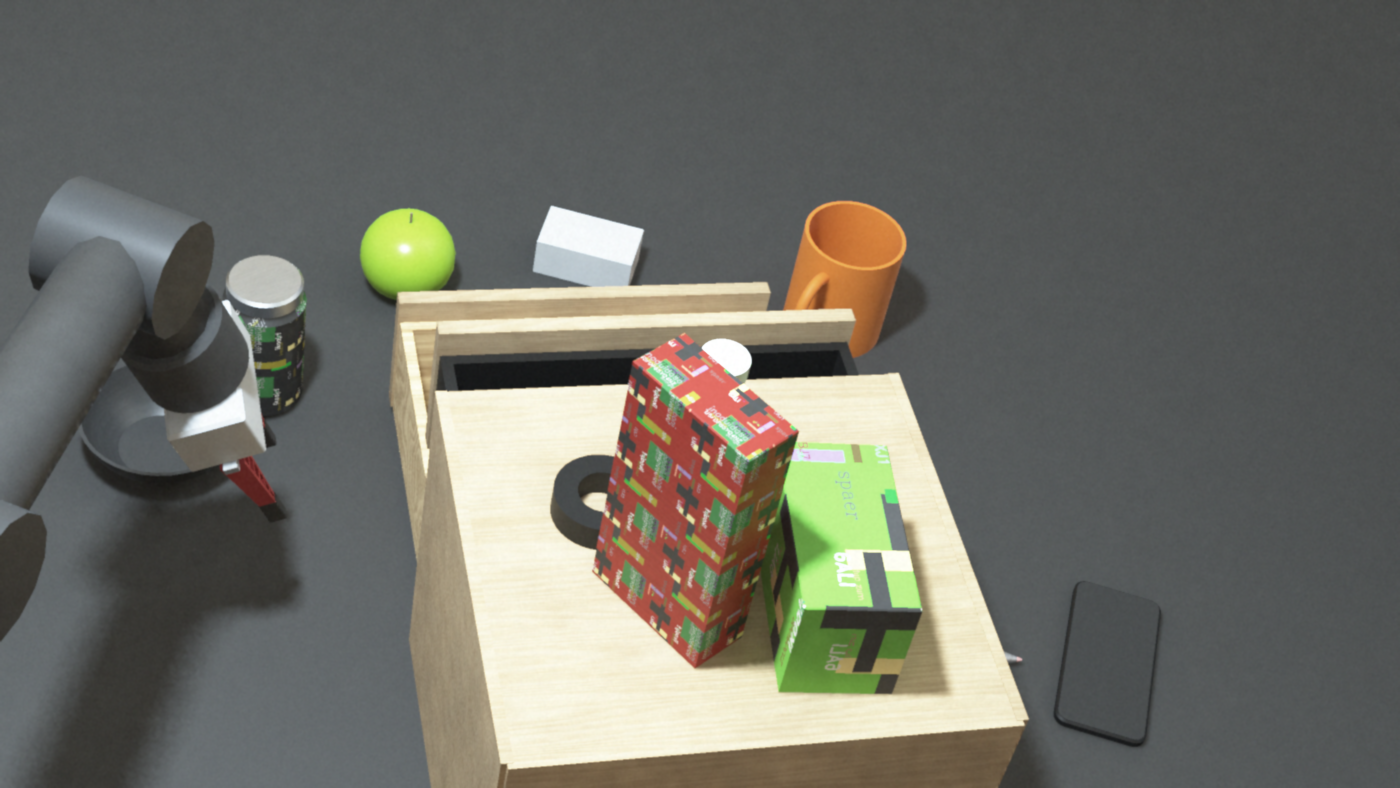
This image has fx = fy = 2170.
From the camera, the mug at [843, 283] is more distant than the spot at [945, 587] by 1.5 ft.
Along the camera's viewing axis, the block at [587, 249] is 6.0 ft out.
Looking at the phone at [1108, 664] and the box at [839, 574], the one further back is the phone.
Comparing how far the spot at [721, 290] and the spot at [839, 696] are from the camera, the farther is the spot at [721, 290].
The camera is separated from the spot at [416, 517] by 5.3 ft.
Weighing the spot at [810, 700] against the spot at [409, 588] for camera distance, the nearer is the spot at [810, 700].
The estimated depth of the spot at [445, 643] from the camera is 4.6 ft.
